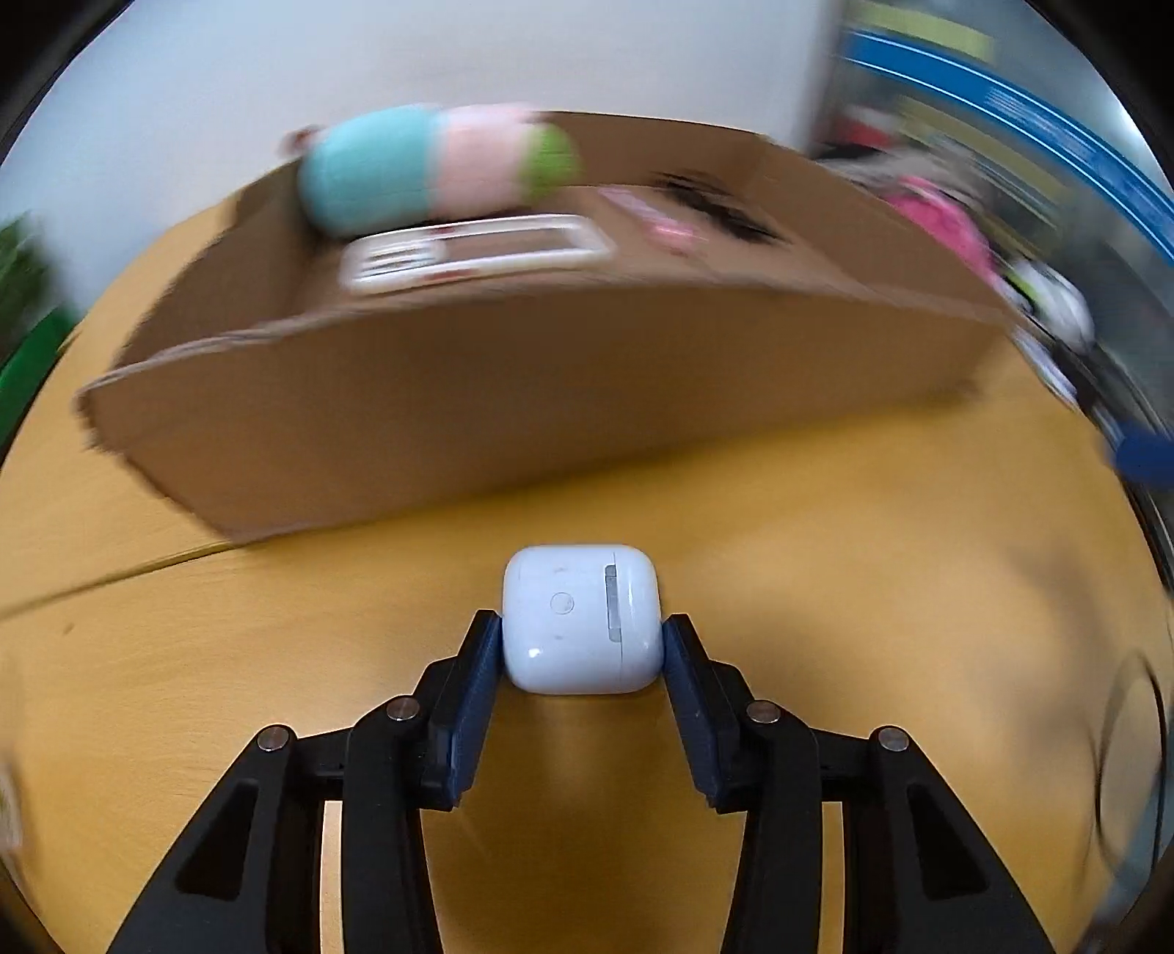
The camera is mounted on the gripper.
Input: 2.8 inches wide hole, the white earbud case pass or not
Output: yes
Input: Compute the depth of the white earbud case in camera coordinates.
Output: The white earbud case sits about 4.3 inches away.
